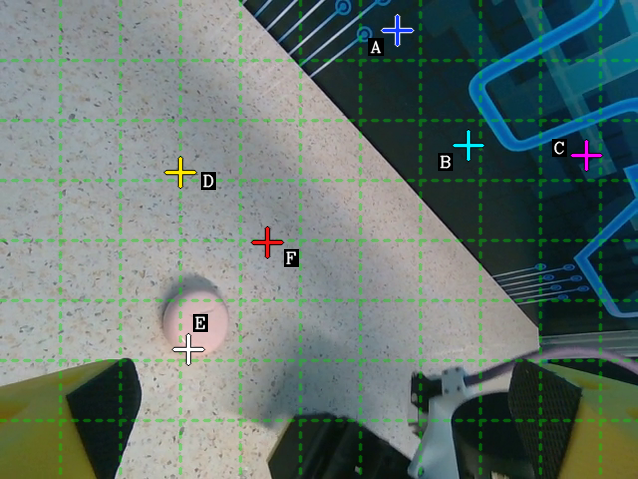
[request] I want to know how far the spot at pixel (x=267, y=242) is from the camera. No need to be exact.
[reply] The spot at pixel (x=267, y=242) lies at roughly 14 inches from the camera.
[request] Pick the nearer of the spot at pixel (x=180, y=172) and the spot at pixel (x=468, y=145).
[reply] In the comparison between the spot at pixel (x=180, y=172) and the spot at pixel (x=468, y=145), the closer to the camera is the spot at pixel (x=180, y=172).
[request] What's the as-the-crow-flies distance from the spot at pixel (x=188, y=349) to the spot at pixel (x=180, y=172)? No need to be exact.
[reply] The segment joining the spot at pixel (x=188, y=349) and the spot at pixel (x=180, y=172) has a length of 6 inches.
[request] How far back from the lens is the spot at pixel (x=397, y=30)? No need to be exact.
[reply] The distance between the lens and the spot at pixel (x=397, y=30) is 16 inches.
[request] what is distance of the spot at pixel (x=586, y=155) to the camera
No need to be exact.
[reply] The distance between the lens and the spot at pixel (x=586, y=155) is 19 inches.
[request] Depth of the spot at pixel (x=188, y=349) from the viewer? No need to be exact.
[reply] The spot at pixel (x=188, y=349) lies at roughly 11 inches from the camera.
